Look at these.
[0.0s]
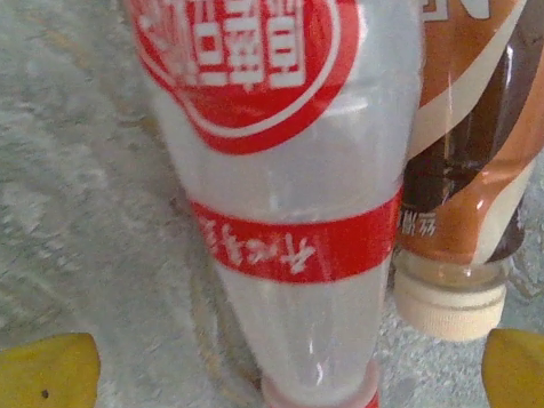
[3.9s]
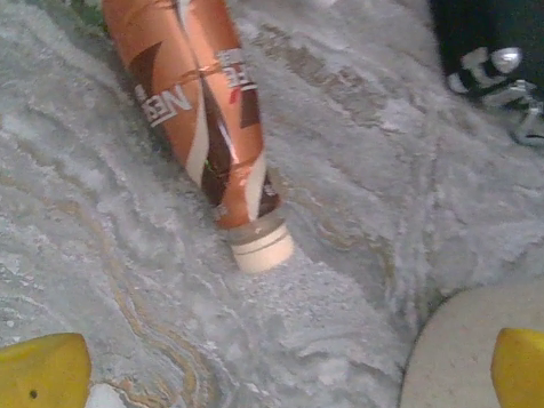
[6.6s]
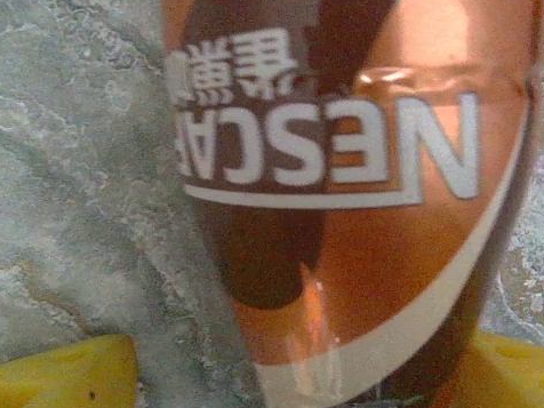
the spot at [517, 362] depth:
7cm.
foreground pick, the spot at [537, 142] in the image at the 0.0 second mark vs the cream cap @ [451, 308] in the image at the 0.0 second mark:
The spot at [537, 142] in the image at the 0.0 second mark.
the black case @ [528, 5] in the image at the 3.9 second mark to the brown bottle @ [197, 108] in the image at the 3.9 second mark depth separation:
19cm.
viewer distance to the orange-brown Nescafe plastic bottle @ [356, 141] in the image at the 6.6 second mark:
5cm.
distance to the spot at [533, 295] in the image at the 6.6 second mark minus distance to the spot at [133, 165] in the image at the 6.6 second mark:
4cm.
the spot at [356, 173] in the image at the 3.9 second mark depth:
32cm.
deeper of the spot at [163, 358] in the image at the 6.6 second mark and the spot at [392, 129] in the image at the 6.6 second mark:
The spot at [163, 358] in the image at the 6.6 second mark.
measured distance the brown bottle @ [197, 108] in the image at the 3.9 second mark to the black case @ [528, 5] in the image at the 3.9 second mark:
35cm.
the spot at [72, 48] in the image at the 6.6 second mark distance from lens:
9cm.
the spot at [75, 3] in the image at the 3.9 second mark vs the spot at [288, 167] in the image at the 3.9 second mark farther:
The spot at [288, 167] in the image at the 3.9 second mark.
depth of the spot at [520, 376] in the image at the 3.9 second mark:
8cm.
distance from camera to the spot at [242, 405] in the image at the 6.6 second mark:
10cm.
